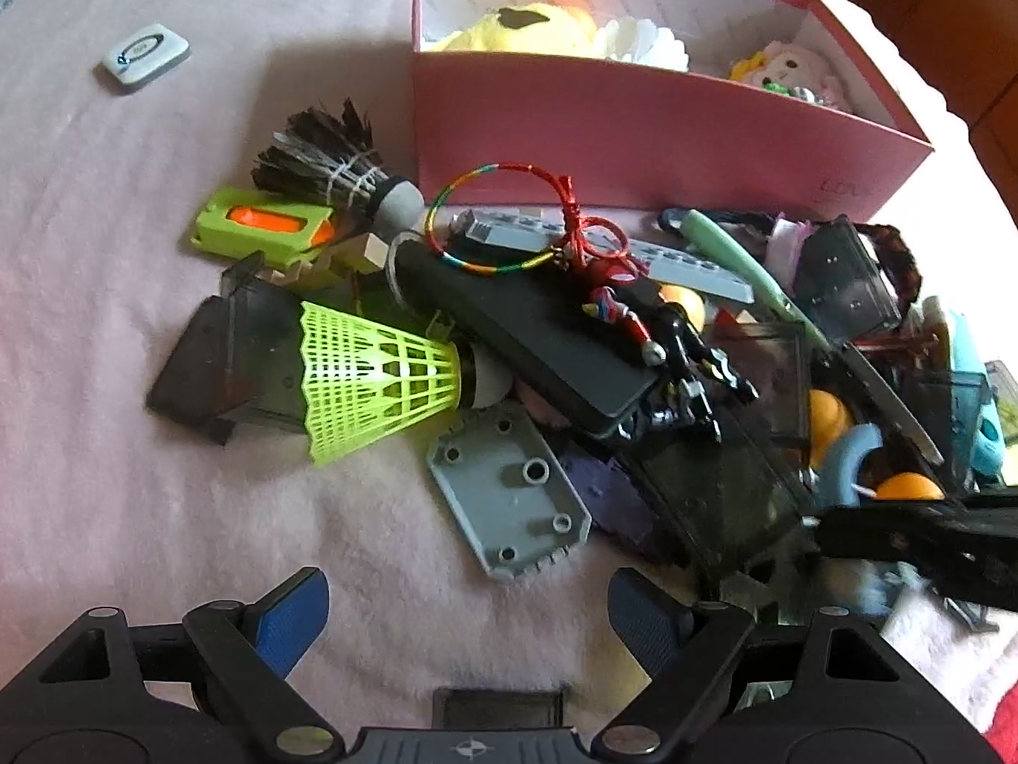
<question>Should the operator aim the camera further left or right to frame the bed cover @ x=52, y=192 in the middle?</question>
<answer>Left</answer>
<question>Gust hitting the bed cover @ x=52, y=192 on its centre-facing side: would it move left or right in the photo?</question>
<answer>Left</answer>
